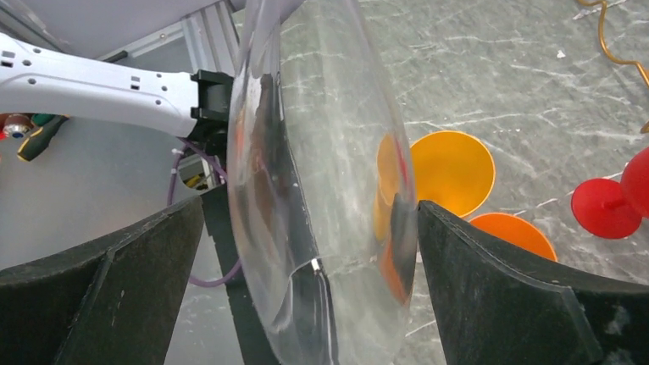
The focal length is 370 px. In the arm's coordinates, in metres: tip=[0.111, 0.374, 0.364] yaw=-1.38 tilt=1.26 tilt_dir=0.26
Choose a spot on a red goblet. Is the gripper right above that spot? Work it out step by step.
Red goblet: at (610, 204)
Spot straight below the gripper: (376, 276)
Error right in the picture ≈ 0.282 m
Error up in the picture ≈ 0.076 m
Picture right, in the arm's axes = (cos(yaw), sin(yaw)) = (cos(-1.38), sin(-1.38)) = (0.190, -0.982)
Picture up, in the arm's axes = (-sin(yaw), cos(yaw)) = (0.982, 0.190)
Move = error right × picture right + error up × picture up = 0.282 × (0.190, -0.982) + 0.076 × (0.982, 0.190) = (0.128, -0.262) m
New position = tip + move = (0.111, 0.374) + (0.128, -0.262) = (0.239, 0.112) m
Length of the move = √(0.128² + (-0.262)²) = 0.292 m
Lined up (within 0.02 m)? 0.292 ≥ 0.02, so no
